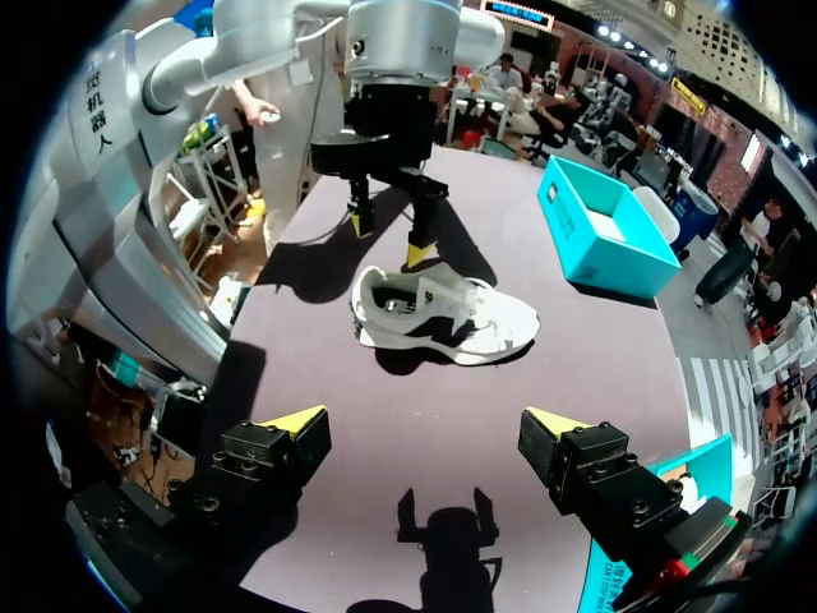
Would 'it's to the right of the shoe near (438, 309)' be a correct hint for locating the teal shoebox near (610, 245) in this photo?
Yes

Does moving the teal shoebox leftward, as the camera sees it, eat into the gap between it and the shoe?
Yes

